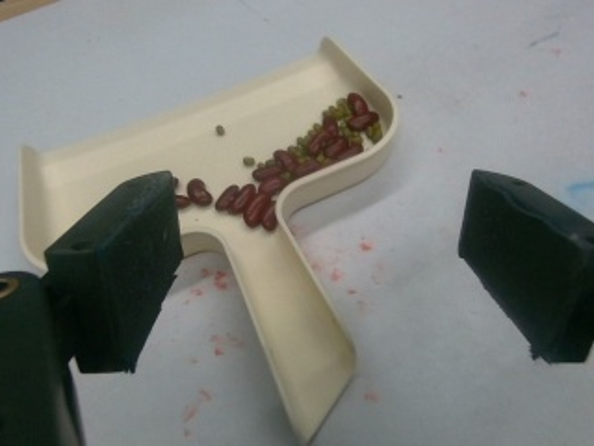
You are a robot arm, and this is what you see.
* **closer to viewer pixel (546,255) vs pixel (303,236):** pixel (546,255)
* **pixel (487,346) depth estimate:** 14.0cm
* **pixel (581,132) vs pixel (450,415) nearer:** pixel (450,415)
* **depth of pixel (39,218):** 19.0cm
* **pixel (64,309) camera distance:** 7.1cm
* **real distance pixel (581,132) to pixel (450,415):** 15.0cm
